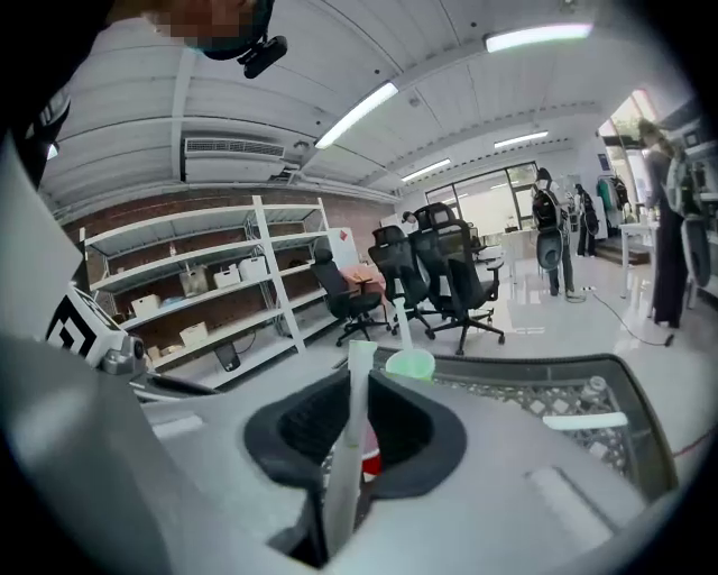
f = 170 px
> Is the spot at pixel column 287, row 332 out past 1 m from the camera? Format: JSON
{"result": true}
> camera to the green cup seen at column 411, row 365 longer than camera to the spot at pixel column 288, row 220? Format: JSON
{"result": false}
